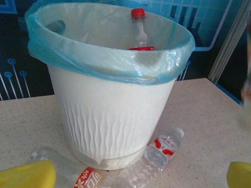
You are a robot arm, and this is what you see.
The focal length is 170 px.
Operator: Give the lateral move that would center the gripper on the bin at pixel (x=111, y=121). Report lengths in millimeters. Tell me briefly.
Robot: Probably 48 mm left.
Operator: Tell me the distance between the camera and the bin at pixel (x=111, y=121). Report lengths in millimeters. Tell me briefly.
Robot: I'd say 286 mm.
